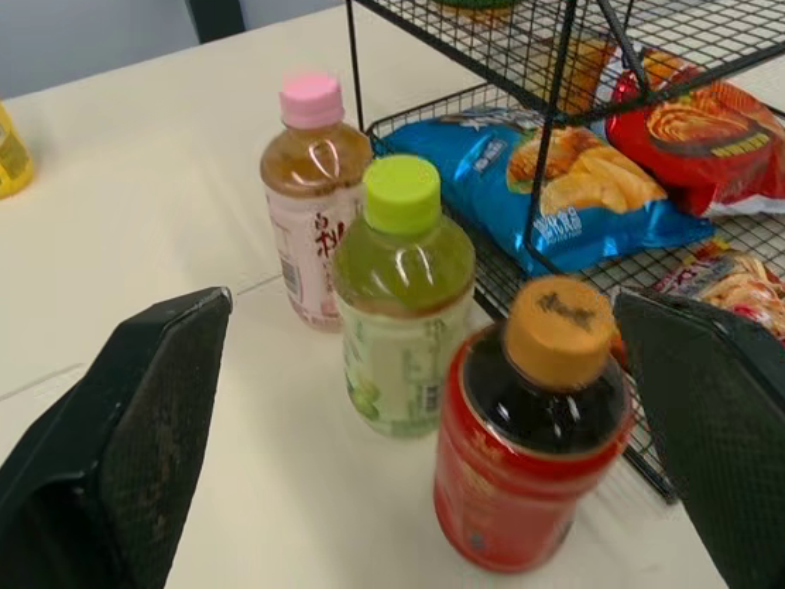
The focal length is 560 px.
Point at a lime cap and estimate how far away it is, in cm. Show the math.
Pixel: (403, 185)
Edges: (400, 155), (403, 233)
Size in the image = sqrt((403 - 400)^2 + (233 - 155)^2) = 78 px
True size ≈ 3.1 cm
Depth = focal length * true size / size in the image = 560 * 3.1 / 78 = 22.3 cm
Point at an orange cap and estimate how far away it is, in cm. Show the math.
Pixel: (559, 331)
Edges: (545, 388), (573, 278)
Size in the image = sqrt((573 - 545)^2 + (388 - 278)^2) = 114 px
True size ≈ 3.5 cm
Depth = focal length * true size / size in the image = 560 * 3.5 / 114 = 17.2 cm
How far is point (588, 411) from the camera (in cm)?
17.3
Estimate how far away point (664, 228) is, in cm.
32.6
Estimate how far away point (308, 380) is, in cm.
32.4
